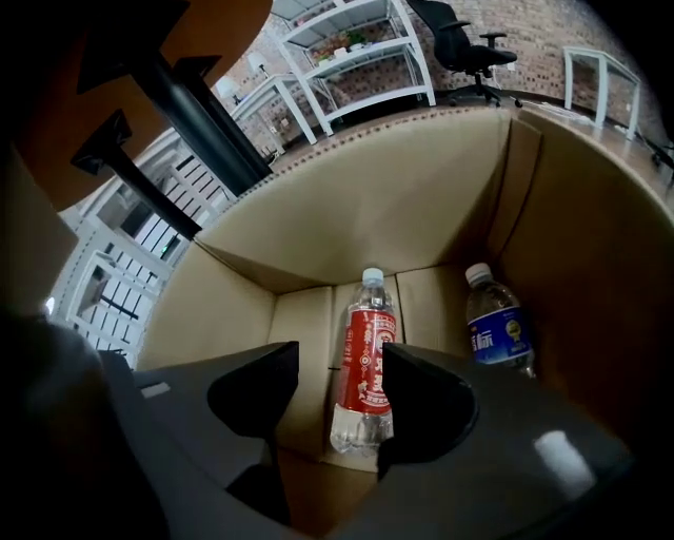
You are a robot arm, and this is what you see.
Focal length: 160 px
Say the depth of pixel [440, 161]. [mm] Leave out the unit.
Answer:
106
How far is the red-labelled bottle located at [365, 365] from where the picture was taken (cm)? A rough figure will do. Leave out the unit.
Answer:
15
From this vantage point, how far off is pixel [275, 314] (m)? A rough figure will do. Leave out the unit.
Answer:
0.31
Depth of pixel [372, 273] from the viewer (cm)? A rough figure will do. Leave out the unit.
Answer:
22
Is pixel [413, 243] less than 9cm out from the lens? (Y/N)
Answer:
N
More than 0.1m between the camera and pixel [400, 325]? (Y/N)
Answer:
Y
